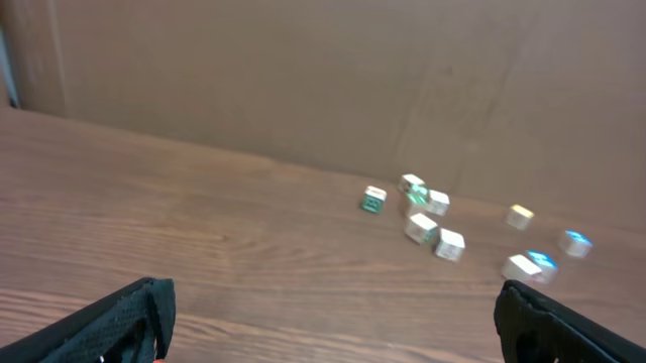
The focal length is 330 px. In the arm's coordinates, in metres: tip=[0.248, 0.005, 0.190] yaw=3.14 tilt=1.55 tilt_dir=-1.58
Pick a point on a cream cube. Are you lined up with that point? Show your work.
Cream cube: at (449, 247)
Spot straight below the gripper: below the picture
Offset right in the picture ≈ 0.219 m
Offset up in the picture ≈ 0.292 m
Picture right, in the arm's axes = (cos(yaw), sin(yaw)) = (cos(3.14), sin(3.14)) = (-1.000, 0.002)
Picture up, in the arm's axes = (-sin(yaw), cos(yaw)) = (-0.002, -1.000)
Move = offset right · picture right + offset up · picture up = 0.219 · (-1.000, 0.002) + 0.292 · (-0.002, -1.000) = (-0.220, -0.292) m
Target = tip + move = (0.248, 0.005) + (-0.220, -0.292) = (0.028, -0.287) m
Length of the move = √((-0.220)² + (-0.292)²) = 0.366 m
Lined up (within 0.02 m)? 0.366 ≥ 0.02, so no
